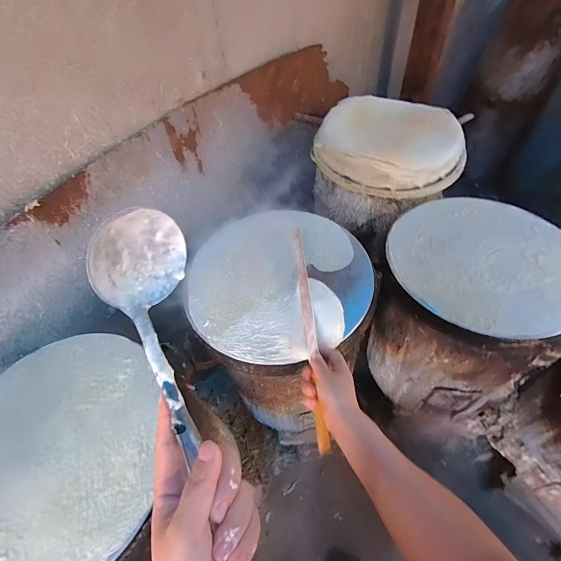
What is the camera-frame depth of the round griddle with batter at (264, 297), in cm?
65.2
